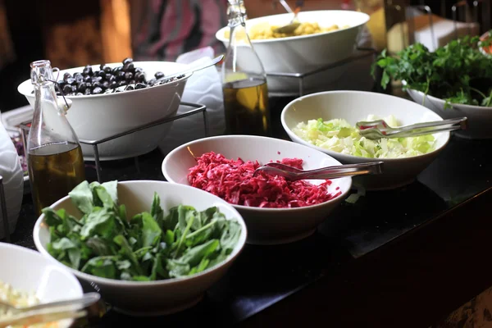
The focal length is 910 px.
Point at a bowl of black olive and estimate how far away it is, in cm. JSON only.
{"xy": [119, 102], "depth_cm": 165.7}
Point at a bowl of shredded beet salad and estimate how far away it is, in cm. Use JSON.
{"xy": [259, 191], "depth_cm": 144.7}
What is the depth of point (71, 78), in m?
1.76
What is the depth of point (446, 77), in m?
1.99
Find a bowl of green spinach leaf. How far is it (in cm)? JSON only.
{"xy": [143, 241], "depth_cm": 130.7}
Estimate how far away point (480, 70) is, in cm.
201.7
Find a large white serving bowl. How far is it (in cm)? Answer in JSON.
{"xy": [159, 289], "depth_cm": 121.5}
